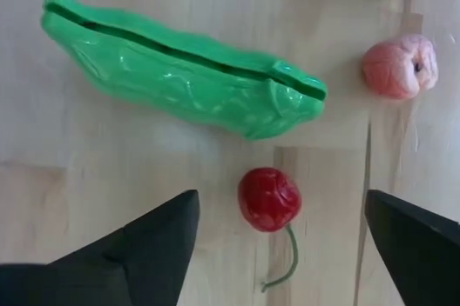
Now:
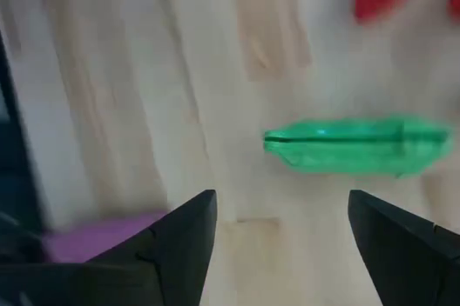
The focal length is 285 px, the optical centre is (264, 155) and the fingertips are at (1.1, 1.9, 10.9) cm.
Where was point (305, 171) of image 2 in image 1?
[116, 93]
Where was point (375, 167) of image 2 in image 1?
[223, 107]
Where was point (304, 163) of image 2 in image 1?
[115, 77]
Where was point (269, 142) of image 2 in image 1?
[50, 13]
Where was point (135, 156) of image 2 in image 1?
out of view
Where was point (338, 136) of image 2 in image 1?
[179, 48]
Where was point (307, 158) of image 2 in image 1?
[122, 68]
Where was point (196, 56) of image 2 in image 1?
out of view
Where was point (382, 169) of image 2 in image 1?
[232, 113]
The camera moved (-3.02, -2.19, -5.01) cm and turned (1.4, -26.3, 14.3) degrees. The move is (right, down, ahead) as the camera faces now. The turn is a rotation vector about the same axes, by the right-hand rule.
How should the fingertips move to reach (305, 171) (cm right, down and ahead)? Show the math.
Match in image 1: (116, 93)
Lens distortion: small
Corrected for the turn = (116, 93) rotated by (-1.4, 26.3, -14.3) degrees = (249, 126)
Disparity in x = 249 − 305 = -56 px
Pixels from centre = 249 − 264 = -15 px
Depth = (focal length × move right − pixels from centre × move ahead) ÷ disparity = (285 × (-3.02) − (-15) × (-5.01)) ÷ (-56) = (-860.7 − 75.15) ÷ (-56) = -935.85 ÷ (-56) = 16.7 cm
Right of the camera = (x − centre x) × depth ÷ focal length = (305 − 264) × 16.7 ÷ 285 = 2.4 cm
Down from the camera = (y − centre y) × depth ÷ focal length = (171 − 155) × 16.7 ÷ 285 = 0.9 cm
Offset = (right, down, depth) − fingertips = (2.4, 0.9, 16.7) − (1.1, 1.9, 10.9) = (1.3, -1.0, 5.8) cm
Would the fingertips close on that exact spot? no
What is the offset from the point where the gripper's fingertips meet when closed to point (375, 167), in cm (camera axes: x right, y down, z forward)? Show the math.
Match in image 1: (223, 107)
Lens distortion: small
Corrected for the turn = (223, 107) rotated by (-1.4, 26.3, -14.3) degrees = (345, 108)
Disparity in y = 108 − 167 = -59 px
Pixels from centre = 108 − 155 = -47 px
Depth = (focal length × move down − pixels from centre × move ahead) ÷ disparity = (285 × (-2.19) − (-47) × (-5.01)) ÷ (-59) = (-624.15 − 235.47) ÷ (-59) = -859.62 ÷ (-59) = 14.6 cm
Right of the camera = (x − centre x) × depth ÷ focal length = (375 − 264) × 14.6 ÷ 285 = 5.7 cm
Down from the camera = (y − centre y) × depth ÷ focal length = (167 − 155) × 14.6 ÷ 285 = 0.6 cm
Offset = (right, down, depth) − fingertips = (5.7, 0.6, 14.6) − (1.1, 1.9, 10.9) = (4.6, -1.3, 3.7) cm
Would the fingertips close on that exact spot? no
